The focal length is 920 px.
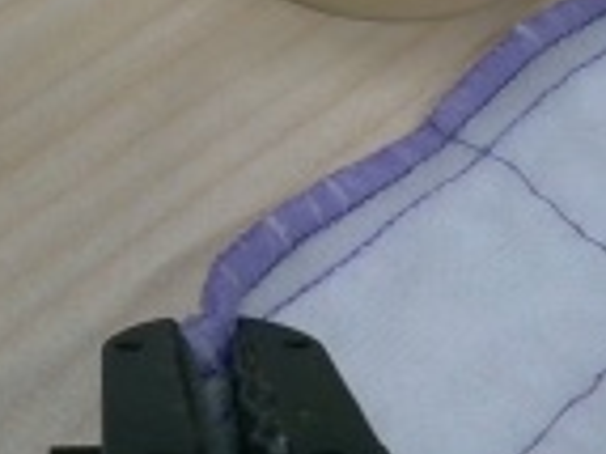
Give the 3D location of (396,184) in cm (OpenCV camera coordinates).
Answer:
(1.3, -0.6, 14.1)

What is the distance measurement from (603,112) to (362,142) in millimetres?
39

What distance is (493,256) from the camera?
0.137 m

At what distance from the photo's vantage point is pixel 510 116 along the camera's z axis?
0.499 ft

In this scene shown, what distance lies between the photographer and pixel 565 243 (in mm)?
141

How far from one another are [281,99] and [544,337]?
0.171ft

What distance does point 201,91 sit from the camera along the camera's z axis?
0.145 metres

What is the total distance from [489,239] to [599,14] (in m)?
0.052

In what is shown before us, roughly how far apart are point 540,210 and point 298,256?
0.037m

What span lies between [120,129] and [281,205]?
0.027m

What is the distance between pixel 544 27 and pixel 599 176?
2.9cm

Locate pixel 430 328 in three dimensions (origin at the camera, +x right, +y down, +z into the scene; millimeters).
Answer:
(17, 14, 129)

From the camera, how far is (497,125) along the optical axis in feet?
0.495

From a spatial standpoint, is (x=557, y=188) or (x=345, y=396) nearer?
(x=345, y=396)

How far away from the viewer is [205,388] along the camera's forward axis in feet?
0.310

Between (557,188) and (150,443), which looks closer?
(150,443)

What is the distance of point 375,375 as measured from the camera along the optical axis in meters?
0.123

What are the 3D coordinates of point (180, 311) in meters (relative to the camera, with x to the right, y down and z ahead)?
(-0.017, 0.011, 0.123)

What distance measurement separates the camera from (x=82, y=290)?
0.122 m

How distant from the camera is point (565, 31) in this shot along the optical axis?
16.4 centimetres

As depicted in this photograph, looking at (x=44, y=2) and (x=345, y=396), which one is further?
(x=44, y=2)
